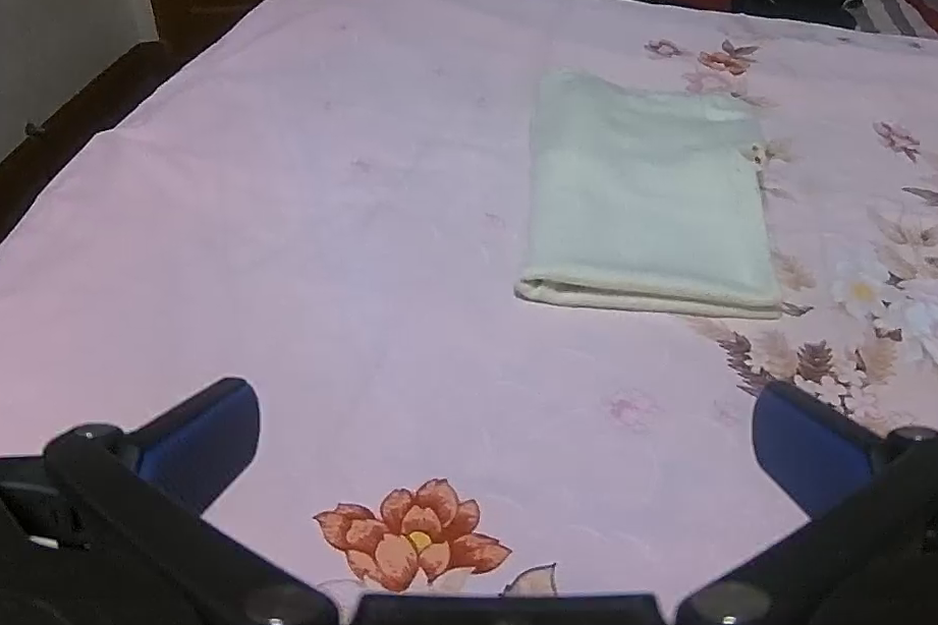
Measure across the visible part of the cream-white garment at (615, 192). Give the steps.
Actual span ≈ 19.5 cm
Edges: (530, 185), (764, 206)
Span in the image = √((764 − 530)² + (206 − 185)²) = 235 px
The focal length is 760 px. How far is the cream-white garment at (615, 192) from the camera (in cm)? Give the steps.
Distance = focal length × actual span / span in the image = 760 × 19.5 / 235 = 63.1 cm
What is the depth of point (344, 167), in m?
0.65
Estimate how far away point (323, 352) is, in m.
0.48
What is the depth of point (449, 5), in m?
0.93
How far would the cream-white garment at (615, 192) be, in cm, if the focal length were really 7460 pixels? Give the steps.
Distance = focal length × actual span / span in the image = 7460 × 19.5 / 235 = 619.0 cm
